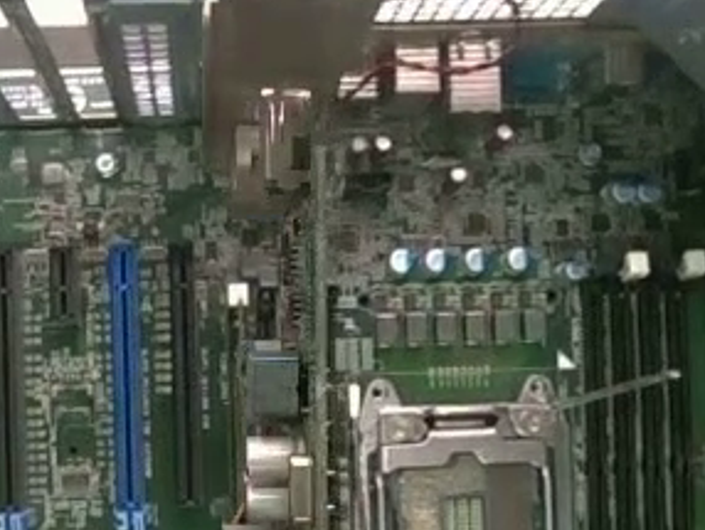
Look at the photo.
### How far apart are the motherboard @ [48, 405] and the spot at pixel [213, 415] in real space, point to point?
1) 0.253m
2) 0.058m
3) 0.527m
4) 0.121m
2

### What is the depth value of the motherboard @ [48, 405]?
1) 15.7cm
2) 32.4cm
2

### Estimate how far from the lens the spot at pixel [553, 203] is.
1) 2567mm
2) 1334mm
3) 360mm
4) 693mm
3

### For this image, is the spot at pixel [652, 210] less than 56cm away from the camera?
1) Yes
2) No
1

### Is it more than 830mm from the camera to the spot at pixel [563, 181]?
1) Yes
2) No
2

